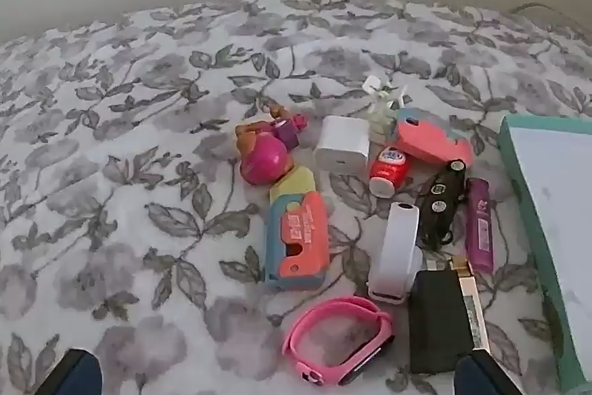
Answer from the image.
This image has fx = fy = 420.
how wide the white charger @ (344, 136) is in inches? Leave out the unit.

1.6

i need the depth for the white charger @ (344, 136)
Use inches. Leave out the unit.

12.6

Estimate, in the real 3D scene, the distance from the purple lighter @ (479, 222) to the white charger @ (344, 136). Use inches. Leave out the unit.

4.9

